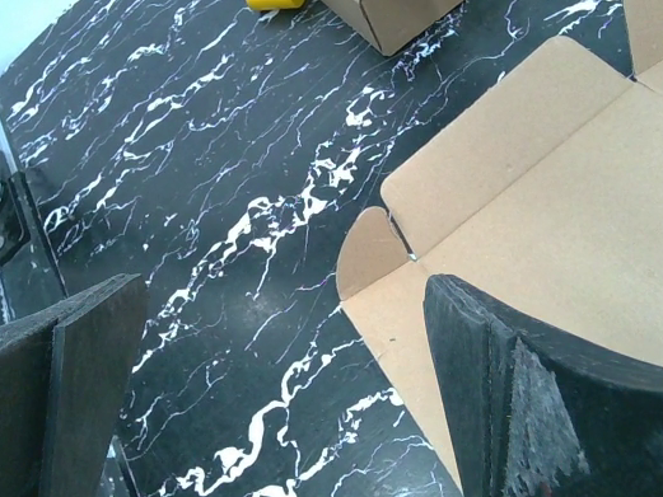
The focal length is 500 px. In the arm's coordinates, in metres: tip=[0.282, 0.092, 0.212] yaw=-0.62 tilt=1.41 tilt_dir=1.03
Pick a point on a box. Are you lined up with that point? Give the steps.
Box: at (564, 197)
Spot straight below the gripper: (425, 393)
Gap right in the image ~ 0.101 m
Gap up in the image ~ 0.109 m
Image right, in the arm's axes = (cos(yaw), sin(yaw)) = (cos(-0.62), sin(-0.62)) = (0.814, -0.581)
Image up, in the arm's axes = (-sin(yaw), cos(yaw)) = (0.581, 0.814)
Move = gap right * image right + gap up * image up = 0.101 * (0.814, -0.581) + 0.109 * (0.581, 0.814) = (0.146, 0.030) m
New position = tip + move = (0.282, 0.092) + (0.146, 0.030) = (0.428, 0.122) m
Length of the move = sqrt(0.146**2 + 0.030**2) = 0.149 m
Lined up (within 0.02 m)? 0.149 >= 0.02, so no
